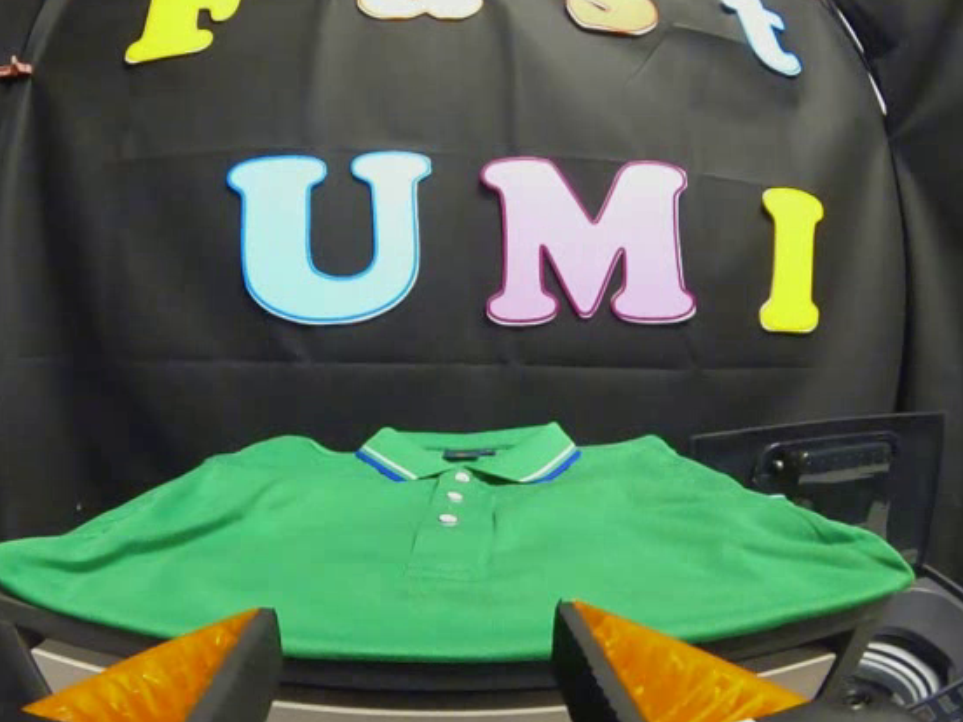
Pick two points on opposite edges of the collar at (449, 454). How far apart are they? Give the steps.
True span ≈ 16.4 cm
Edge pixels: (360, 457), (580, 452)
Span in pixels = √((580 − 360)² + (457 − 452)²) = 220 px
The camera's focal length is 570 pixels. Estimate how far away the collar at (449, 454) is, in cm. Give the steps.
Depth = focal length × true span / span in pixels = 570 × 16.4 / 220 = 42.5 cm
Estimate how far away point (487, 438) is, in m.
0.48
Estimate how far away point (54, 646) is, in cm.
17.3
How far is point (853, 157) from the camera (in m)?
0.92
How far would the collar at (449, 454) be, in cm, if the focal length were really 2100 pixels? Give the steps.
Depth = focal length × true span / span in pixels = 2100 × 16.4 / 220 = 156.5 cm
